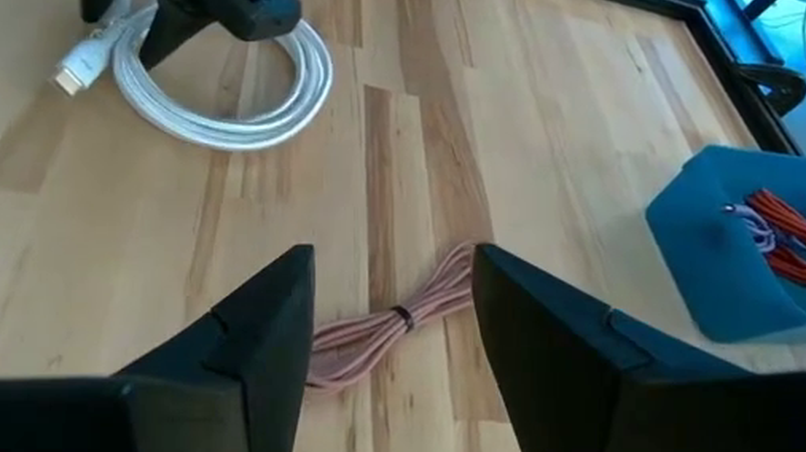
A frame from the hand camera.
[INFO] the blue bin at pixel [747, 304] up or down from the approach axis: down
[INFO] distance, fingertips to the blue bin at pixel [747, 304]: 12.3 inches
